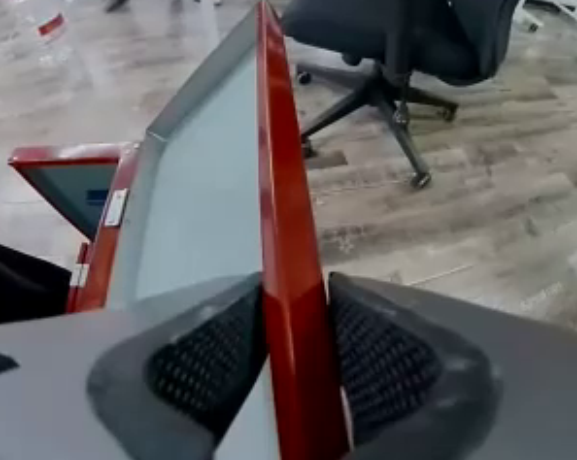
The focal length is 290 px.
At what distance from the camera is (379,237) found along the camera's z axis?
31.90 inches

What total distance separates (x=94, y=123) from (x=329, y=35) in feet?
3.241

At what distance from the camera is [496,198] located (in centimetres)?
85.3

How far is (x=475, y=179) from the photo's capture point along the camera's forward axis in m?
0.883

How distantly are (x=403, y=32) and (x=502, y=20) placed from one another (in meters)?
0.240

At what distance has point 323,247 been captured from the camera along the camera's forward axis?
2.627 feet

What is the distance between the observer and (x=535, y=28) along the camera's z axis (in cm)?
139.7

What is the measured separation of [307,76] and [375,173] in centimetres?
50.5

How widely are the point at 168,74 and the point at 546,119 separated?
69.47 inches

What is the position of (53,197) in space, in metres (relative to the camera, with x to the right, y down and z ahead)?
(-0.317, -0.024, 0.345)

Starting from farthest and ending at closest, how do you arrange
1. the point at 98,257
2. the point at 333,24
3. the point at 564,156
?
the point at 564,156, the point at 333,24, the point at 98,257

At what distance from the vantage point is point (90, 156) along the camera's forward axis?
0.295 m

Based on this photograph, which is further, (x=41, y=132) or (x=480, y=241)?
(x=41, y=132)

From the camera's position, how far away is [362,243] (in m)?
0.806

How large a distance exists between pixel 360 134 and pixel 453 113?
39.0 centimetres

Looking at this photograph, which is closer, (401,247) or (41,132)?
(401,247)

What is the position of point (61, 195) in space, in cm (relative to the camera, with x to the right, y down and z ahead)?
(-30.7, -2.8, 34.8)

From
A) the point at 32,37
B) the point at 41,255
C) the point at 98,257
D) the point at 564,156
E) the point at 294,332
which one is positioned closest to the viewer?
the point at 294,332

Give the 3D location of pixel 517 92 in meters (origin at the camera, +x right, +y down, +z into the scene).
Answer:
(1.126, -0.589, 1.087)

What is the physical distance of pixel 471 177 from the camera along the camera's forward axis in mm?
887

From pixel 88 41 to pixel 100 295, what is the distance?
1858mm

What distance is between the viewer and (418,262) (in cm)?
77.8
